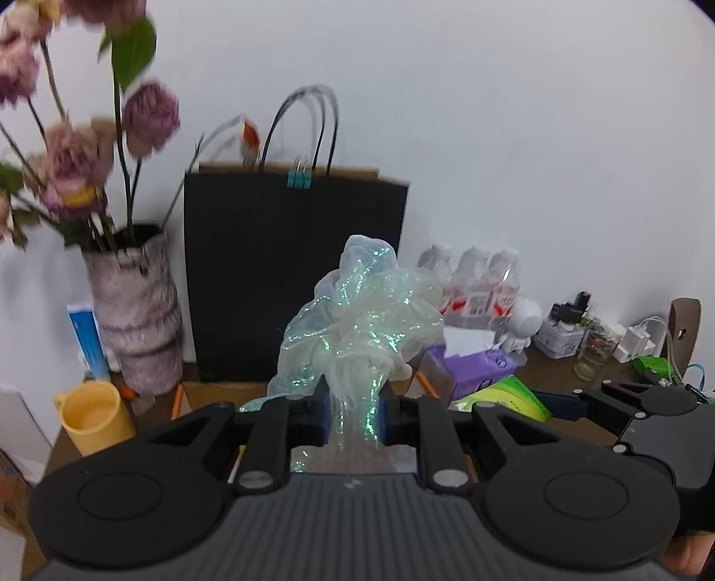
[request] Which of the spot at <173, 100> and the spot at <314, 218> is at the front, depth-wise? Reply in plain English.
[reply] The spot at <173, 100> is the nearer one.
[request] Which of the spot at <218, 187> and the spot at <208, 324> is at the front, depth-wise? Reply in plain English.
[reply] The spot at <218, 187> is the nearer one.
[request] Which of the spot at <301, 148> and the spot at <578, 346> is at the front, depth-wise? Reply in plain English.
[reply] The spot at <301, 148> is the nearer one.
